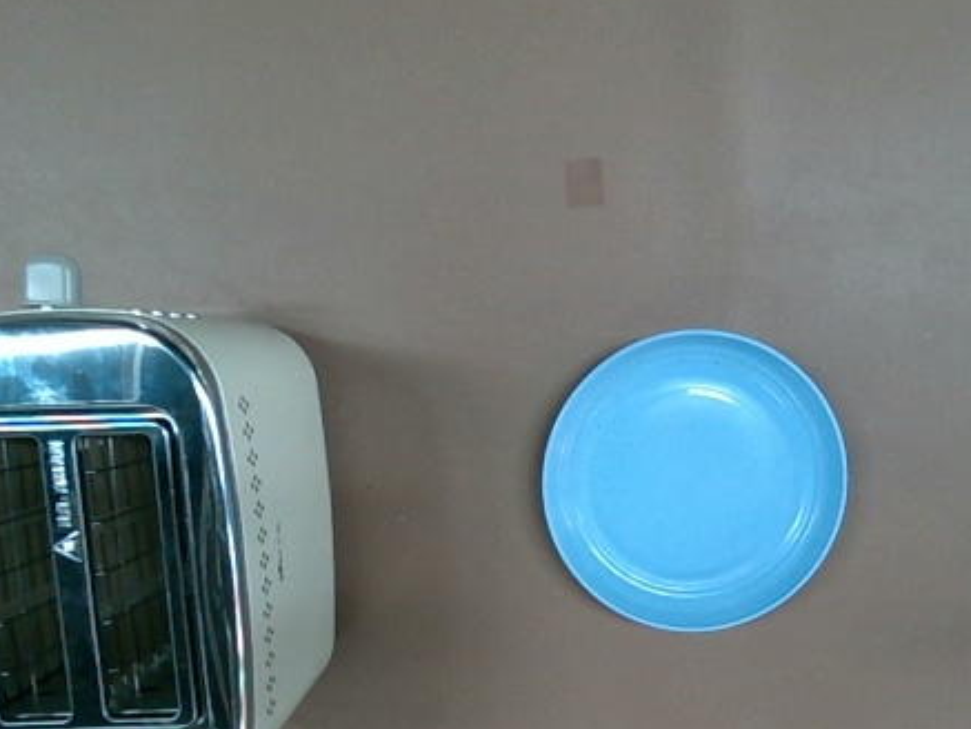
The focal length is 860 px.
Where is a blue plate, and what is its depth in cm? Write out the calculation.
Position in the image: (692, 465)
Opposite edges: (543, 481), (845, 481)
Apparent size = 845 - 543 = 302 px
True size ≈ 19.8 cm
Distance from the camera = focal length × true size / apparent size = 860 × 19.8 / 302 = 56.4 cm
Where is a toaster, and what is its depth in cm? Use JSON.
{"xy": [114, 476], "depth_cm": 41.1}
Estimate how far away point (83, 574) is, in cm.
40.0
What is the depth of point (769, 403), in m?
0.565
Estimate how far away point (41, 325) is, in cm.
38.3
